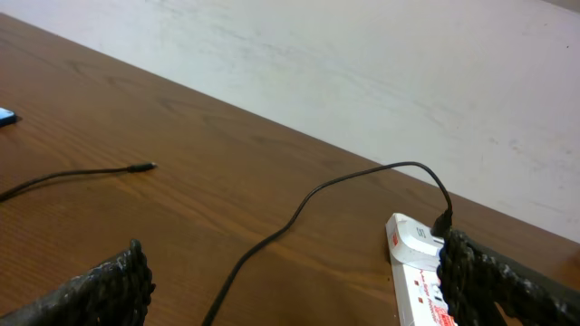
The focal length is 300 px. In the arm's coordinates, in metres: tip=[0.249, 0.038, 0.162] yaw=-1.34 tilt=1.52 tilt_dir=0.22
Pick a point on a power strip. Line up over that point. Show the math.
Power strip: at (413, 247)
Spot straight below the gripper: below the picture
Error right in the picture ≈ 0.180 m
Error up in the picture ≈ 0.175 m
Picture right, in the arm's axes = (cos(yaw), sin(yaw)) = (cos(-1.34), sin(-1.34)) = (0.229, -0.973)
Picture up, in the arm's axes = (-sin(yaw), cos(yaw)) = (0.973, 0.229)
Move = error right × picture right + error up × picture up = 0.180 × (0.229, -0.973) + 0.175 × (0.973, 0.229) = (0.211, -0.135) m
Target = tip + move = (0.249, 0.038) + (0.211, -0.135) = (0.460, -0.097) m
Length of the move = √(0.211² + (-0.135)²) = 0.250 m
Lined up before the move (within 0.02 m)? 0.250 ≥ 0.02, so no
